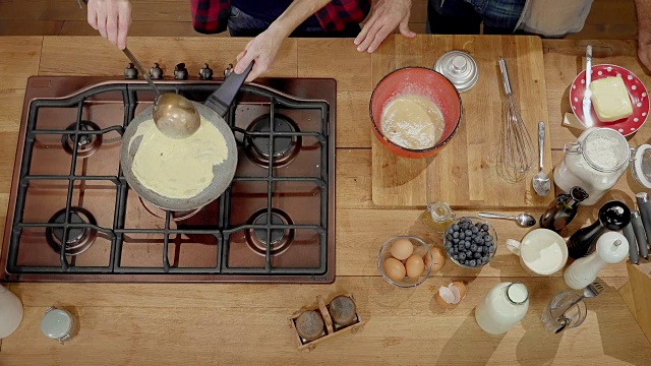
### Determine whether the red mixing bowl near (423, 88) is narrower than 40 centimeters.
Yep.

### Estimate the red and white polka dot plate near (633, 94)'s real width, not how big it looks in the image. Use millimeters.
176 millimeters.

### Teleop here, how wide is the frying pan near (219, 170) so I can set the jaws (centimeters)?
22.2 centimeters.

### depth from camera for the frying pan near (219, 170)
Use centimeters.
155.9 centimeters.

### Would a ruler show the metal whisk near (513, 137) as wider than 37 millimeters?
Yep.

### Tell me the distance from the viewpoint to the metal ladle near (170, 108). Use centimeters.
149.7 centimeters.

